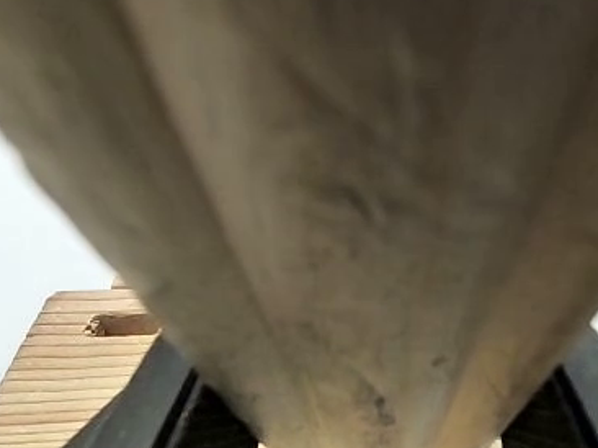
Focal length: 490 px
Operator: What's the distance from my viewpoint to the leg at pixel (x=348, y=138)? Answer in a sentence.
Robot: The distance between the lens and the leg at pixel (x=348, y=138) is 1.6 inches.
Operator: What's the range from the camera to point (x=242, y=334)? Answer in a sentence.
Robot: The picture puts point (x=242, y=334) at a depth of 2.3 inches.
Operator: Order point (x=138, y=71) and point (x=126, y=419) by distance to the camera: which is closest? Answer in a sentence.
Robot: Weighing point (x=138, y=71) against point (x=126, y=419) for camera distance, the nearer is point (x=138, y=71).
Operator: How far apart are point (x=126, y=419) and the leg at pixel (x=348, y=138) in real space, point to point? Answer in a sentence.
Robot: The real-world distance between point (x=126, y=419) and the leg at pixel (x=348, y=138) is approximately 1.8 inches.
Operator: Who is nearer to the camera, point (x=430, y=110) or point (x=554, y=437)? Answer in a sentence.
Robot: From the camera's viewpoint, the closer of point (x=430, y=110) and point (x=554, y=437) is point (x=430, y=110).
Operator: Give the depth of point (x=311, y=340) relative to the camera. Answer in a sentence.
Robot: The depth of point (x=311, y=340) is 2.3 inches.
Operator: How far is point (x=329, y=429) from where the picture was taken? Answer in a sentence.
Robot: From where the picture was taken, point (x=329, y=429) is about 2.8 inches away.
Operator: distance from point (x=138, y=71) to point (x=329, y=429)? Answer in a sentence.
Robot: From point (x=138, y=71) to point (x=329, y=429) it is 2.1 inches.
